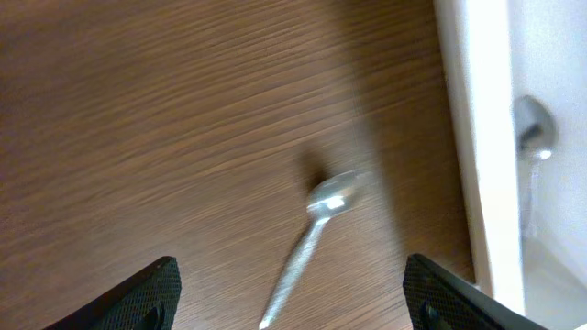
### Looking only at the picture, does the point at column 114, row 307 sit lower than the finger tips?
yes

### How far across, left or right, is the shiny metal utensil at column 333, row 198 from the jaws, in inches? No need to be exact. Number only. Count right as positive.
1

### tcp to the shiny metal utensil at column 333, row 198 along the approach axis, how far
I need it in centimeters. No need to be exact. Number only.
9

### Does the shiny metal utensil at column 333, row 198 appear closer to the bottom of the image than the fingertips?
no

